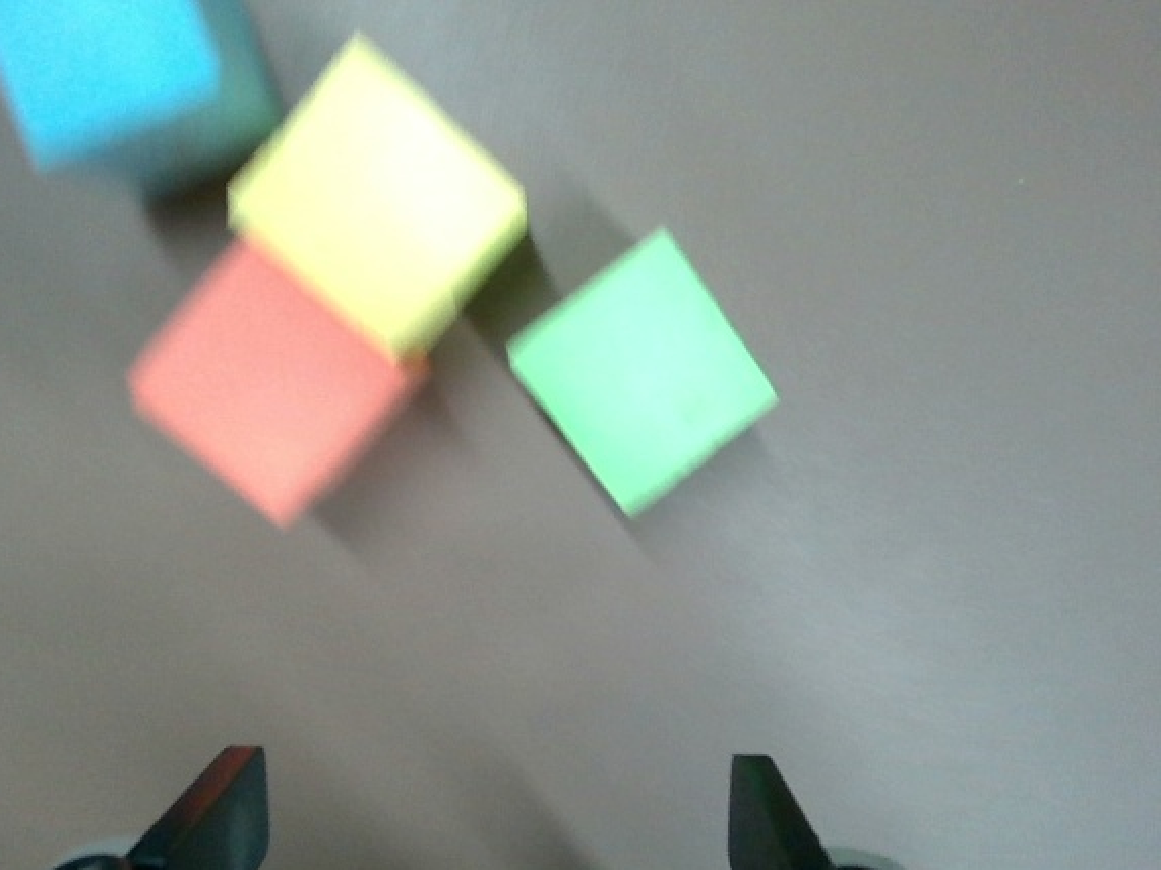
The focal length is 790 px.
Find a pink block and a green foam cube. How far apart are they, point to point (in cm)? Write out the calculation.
Pink block: at (255, 377), depth ≈ 23.6 cm
Green foam cube: at (639, 370), depth ≈ 23.7 cm
Offset in the image plane ≈ 11.5 cm
Depth offset = 23.7 - 23.6 = 0.1 cm
Distance = sqrt(offset in the image plane^2 + depth offset^2) = sqrt(11.5^2 + 0.1^2) = 11.5 cm
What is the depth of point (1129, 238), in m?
0.286
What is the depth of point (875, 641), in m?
0.317
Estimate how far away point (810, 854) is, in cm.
11.6
